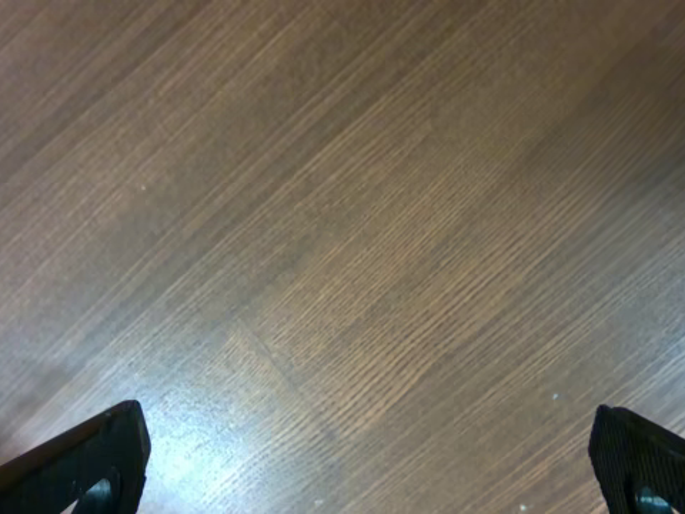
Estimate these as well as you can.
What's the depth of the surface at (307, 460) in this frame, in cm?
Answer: About 28.3 cm.
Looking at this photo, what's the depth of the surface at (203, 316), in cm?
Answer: About 29.8 cm.
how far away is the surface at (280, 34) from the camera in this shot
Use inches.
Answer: About 11.5 in.
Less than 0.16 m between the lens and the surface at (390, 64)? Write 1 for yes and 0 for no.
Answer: 0
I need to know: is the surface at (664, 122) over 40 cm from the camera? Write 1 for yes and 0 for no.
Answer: 0
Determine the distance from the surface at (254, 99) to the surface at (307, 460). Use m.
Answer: About 0.225 m.
